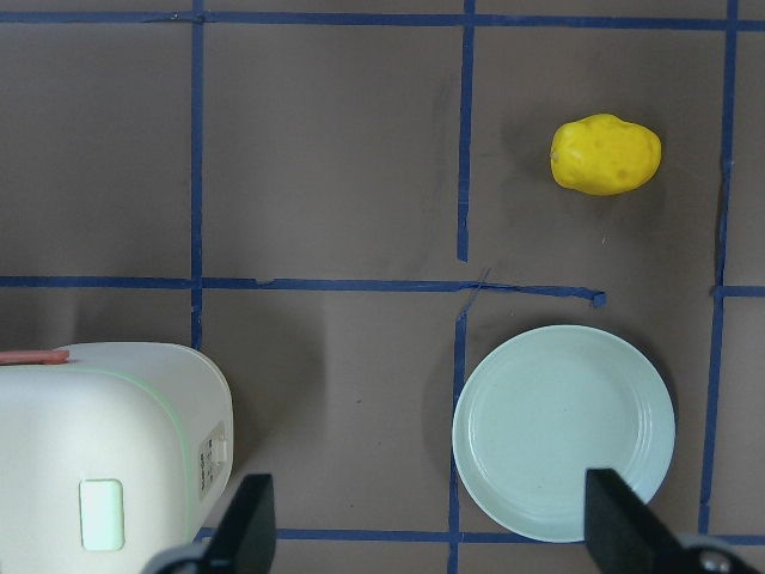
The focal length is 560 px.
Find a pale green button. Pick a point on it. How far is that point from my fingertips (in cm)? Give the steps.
Where the fingertips would meet: at (425, 487), depth ≈ 16.0 cm
Pale green button: at (102, 514), depth ≈ 33.5 cm
Forward = object depth - fingertip depth = 33.5 - 16.0 = 17.5 cm
Right of the fingertips ≈ -18.3 cm
Down from the fingertips ≈ 8.0 cm
Distance = √(forward² + right² + down²) = √(17.5² + (-18.3)² + 8.0²) = 26.6 cm
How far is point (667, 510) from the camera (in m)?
0.524
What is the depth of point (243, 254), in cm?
51.1
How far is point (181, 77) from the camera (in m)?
0.500
